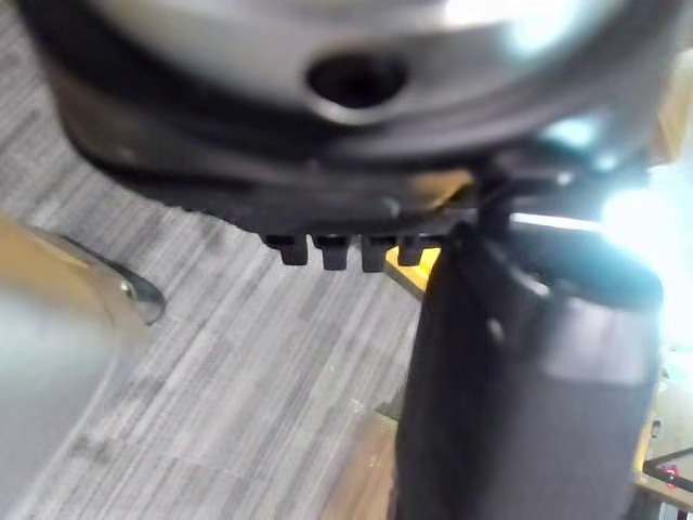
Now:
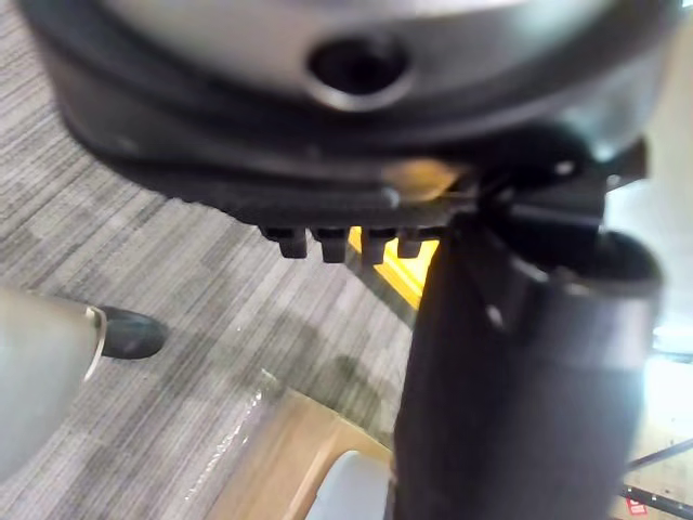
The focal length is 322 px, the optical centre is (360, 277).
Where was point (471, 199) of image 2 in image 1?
on the gripper
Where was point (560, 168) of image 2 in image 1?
moved
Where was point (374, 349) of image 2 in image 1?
hidden
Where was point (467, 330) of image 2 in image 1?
on the gripper
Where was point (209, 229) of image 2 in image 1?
[309, 289]
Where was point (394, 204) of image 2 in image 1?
on the gripper
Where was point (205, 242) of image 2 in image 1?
[307, 301]
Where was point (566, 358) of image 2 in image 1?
moved
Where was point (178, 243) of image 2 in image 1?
[287, 305]
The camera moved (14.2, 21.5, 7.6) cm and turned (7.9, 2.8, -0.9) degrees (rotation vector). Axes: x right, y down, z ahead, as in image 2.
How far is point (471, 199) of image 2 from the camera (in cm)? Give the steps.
In image 1: it moves with the camera, so can't triangulate
Estimated depth ≈ 6.2 cm
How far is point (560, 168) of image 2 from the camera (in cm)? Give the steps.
In image 1: it moved, so can't triangulate
Estimated depth ≈ 5.3 cm
